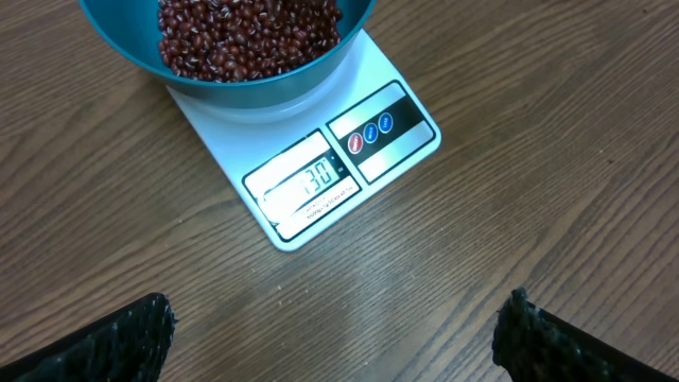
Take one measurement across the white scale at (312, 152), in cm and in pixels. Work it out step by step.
True span: about 15.1 cm
Edges: (226, 174), (389, 61)
Span in the image = sqrt((389 - 226)^2 + (174 - 61)^2) = 198 px
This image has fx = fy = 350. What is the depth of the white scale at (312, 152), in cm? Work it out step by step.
Distance = focal length * true span / span in the image = 350 * 15.1 / 198 = 26.7 cm
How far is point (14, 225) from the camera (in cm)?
24.2
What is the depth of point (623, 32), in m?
0.320
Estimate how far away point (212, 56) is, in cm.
22.5
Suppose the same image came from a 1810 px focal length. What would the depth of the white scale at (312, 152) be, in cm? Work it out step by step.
Distance = focal length * true span / span in the image = 1810 * 15.1 / 198 = 138.0 cm
